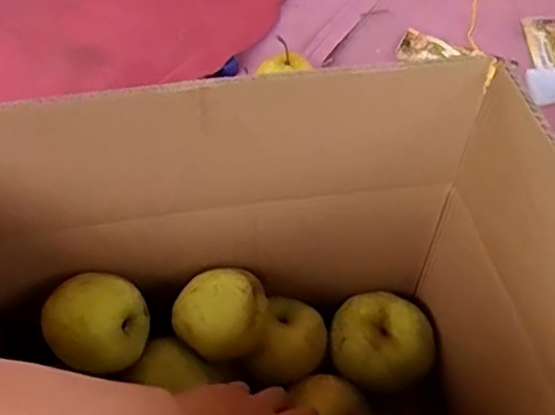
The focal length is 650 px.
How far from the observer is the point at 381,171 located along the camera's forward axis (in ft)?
1.672

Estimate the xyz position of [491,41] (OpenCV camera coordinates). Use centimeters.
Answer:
(32.7, -25.4, 99.6)

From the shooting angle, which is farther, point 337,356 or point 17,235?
point 337,356

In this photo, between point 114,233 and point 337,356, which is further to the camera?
point 337,356

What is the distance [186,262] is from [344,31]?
1.929ft

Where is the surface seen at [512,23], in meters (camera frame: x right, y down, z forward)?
(0.368, -0.289, 1.025)

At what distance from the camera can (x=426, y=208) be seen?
21.17 inches

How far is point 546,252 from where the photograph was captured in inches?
15.58

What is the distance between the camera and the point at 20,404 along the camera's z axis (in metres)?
0.277

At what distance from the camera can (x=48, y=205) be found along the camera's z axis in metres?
0.463

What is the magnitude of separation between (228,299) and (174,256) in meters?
0.065

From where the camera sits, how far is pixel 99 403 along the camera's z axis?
12.65 inches

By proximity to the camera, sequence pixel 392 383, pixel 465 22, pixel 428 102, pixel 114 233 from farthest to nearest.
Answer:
1. pixel 465 22
2. pixel 392 383
3. pixel 114 233
4. pixel 428 102

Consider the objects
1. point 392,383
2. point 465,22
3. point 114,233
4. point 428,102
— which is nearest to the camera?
point 428,102

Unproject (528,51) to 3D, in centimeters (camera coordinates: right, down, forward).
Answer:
(37.9, -23.6, 98.6)

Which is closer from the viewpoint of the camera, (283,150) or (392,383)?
(283,150)

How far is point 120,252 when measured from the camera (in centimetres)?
52.1

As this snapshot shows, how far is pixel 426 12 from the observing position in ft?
3.453

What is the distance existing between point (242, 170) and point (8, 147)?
6.58 inches

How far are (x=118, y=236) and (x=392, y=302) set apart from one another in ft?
0.829

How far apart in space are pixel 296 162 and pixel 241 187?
0.048 m

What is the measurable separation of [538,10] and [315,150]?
29.01 inches

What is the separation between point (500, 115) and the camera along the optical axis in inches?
16.77
